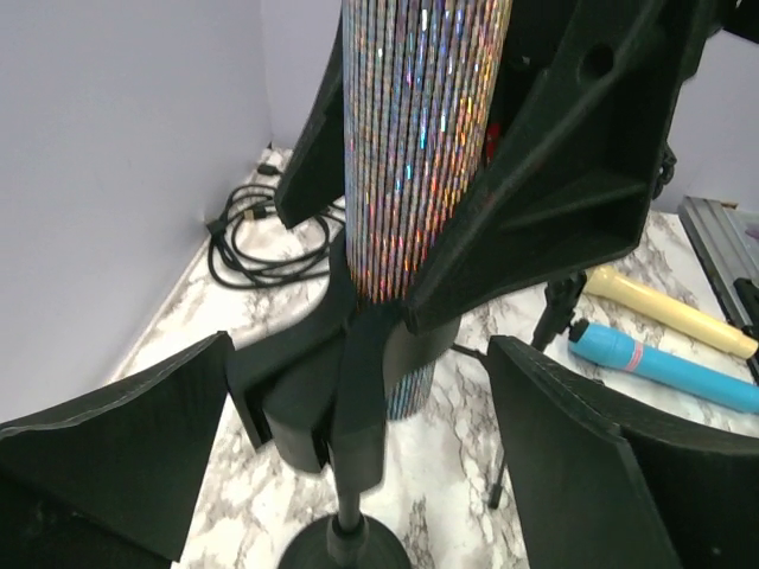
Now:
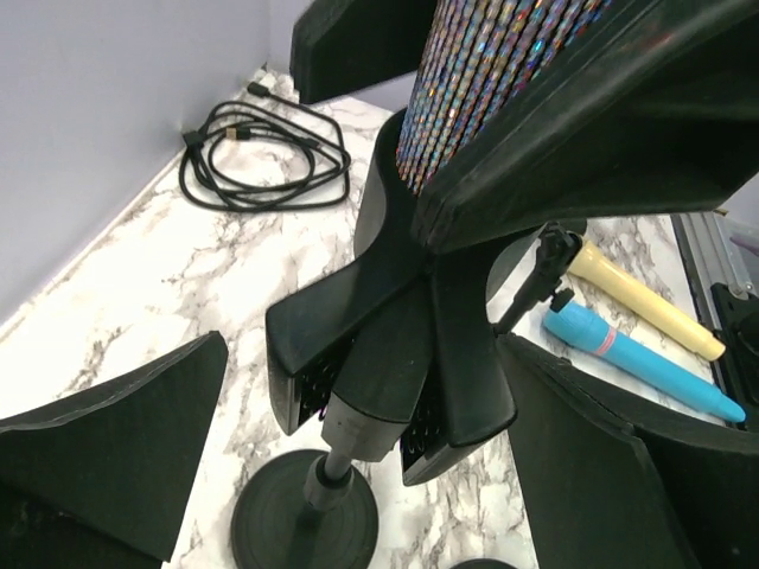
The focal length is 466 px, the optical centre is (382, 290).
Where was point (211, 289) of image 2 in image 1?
hidden
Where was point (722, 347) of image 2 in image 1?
[755, 343]
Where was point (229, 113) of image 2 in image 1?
[244, 196]
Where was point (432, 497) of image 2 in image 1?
[488, 537]
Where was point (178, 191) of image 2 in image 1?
[209, 277]
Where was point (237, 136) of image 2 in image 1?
[255, 217]
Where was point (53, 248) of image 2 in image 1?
[108, 350]
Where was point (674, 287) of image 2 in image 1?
[695, 289]
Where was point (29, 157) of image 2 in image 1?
[81, 276]
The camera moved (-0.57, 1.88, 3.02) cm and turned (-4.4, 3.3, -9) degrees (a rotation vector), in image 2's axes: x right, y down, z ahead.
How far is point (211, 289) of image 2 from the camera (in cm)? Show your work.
In image 1: hidden, so can't triangulate
Depth ≈ 47.1 cm
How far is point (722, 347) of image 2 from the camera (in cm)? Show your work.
In image 1: (755, 343)
Lens distortion: small
With the camera's turn undone = (755, 343) rotated by (4.4, -3.3, 9) degrees = (700, 358)
Shift in x = 700 − 722 = -22 px
Pixels from centre = 700 − 382 = 318 px
Depth = (focal length × move right − pixels from centre × move ahead) / shift = (466 × (-0.57) − 318 × 3.02) / (-22) = (-265.62 − 960.36) / (-22) = -1225.98 / (-22) = 55.7 cm
